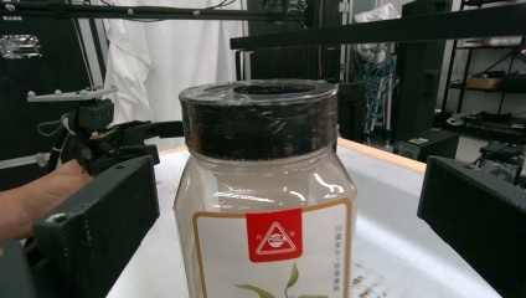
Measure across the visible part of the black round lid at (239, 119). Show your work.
Actual size ≈ 5.7 cm
Edges: (182, 119), (336, 119)
Size in pixels = 336 - 182 = 154 px
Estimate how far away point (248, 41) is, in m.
0.34
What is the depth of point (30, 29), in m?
1.37
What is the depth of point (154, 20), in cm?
106.7
